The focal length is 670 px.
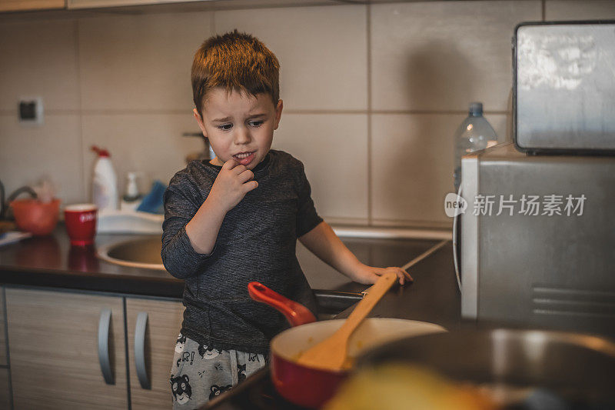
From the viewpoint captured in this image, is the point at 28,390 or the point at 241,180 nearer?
the point at 241,180

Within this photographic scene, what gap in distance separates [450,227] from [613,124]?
0.93 meters

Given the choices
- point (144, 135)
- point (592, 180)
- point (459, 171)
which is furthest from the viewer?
point (144, 135)

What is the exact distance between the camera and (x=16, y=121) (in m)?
2.11

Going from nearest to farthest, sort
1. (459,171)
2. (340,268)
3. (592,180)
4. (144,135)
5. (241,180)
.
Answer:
(592,180), (241,180), (340,268), (459,171), (144,135)

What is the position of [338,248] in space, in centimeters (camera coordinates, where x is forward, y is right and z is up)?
(130, 6, -8)

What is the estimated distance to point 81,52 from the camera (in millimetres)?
2004

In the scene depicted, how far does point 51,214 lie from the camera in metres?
1.84

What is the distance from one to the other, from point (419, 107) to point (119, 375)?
954mm

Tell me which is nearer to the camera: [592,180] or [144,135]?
[592,180]

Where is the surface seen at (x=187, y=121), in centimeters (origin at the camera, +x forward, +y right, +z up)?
(190, -34, 24)

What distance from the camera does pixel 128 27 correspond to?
6.35 ft

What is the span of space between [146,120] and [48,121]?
36 centimetres

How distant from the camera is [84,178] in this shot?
2.04 metres

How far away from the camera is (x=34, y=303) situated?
1493 millimetres

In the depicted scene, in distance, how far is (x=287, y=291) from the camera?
1.20 metres

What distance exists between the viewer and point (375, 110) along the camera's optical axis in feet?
5.65

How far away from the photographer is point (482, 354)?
1.79 ft

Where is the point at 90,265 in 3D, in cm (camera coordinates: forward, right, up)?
(148, -48, -13)

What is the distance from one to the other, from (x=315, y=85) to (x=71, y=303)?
0.81m

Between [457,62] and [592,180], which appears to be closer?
[592,180]

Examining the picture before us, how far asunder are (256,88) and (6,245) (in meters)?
0.97

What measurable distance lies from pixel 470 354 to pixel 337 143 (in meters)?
1.25
